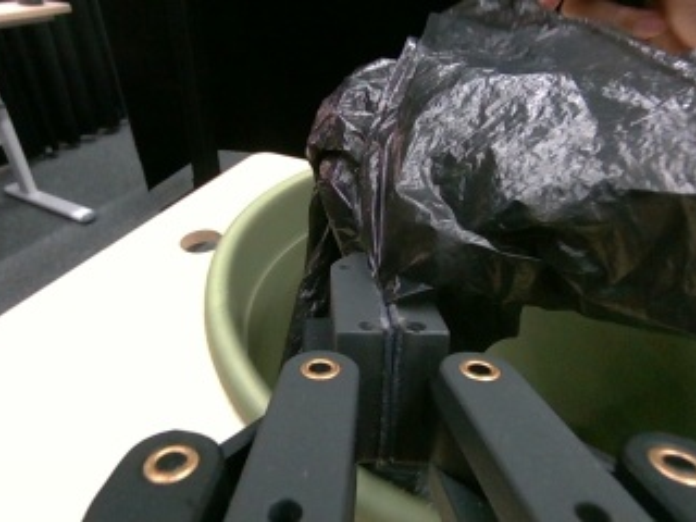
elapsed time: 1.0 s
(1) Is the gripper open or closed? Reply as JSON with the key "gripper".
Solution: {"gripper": "closed"}
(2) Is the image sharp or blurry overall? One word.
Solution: Sharp
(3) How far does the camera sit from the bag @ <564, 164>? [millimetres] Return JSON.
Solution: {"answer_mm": 87}
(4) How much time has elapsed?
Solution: 1.0 seconds
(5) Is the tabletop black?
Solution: No, the tabletop is white.
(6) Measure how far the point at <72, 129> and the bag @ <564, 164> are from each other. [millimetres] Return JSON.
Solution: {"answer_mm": 2633}
